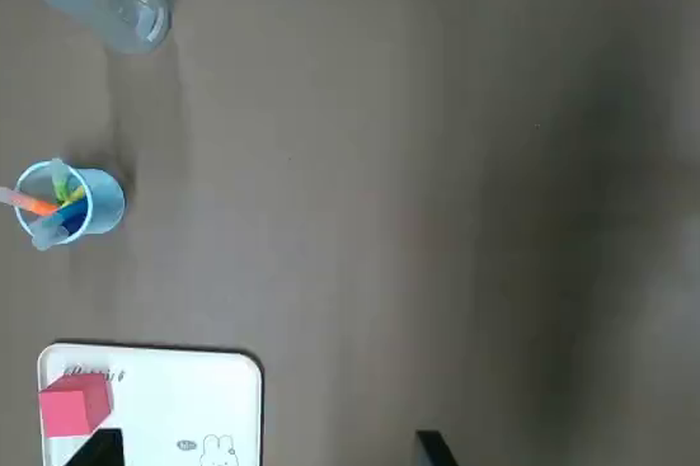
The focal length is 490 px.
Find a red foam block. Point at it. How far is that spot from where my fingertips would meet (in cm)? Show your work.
Where the fingertips would meet: at (272, 438), depth ≈ 15.6 cm
Red foam block: at (74, 404), depth ≈ 61.0 cm
Ahead = object depth - fingertip depth = 61.0 - 15.6 = 45.4 cm
Right of the fingertips ≈ -27.0 cm
Down from the fingertips ≈ 10.6 cm
Total distance = sqrt(ahead^2 + right^2 + down^2) = sqrt(45.4^2 + (-27.0)^2 + 10.6^2) = 53.9 cm
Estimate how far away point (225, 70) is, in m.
0.589
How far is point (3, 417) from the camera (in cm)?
69.0
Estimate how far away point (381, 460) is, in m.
0.668
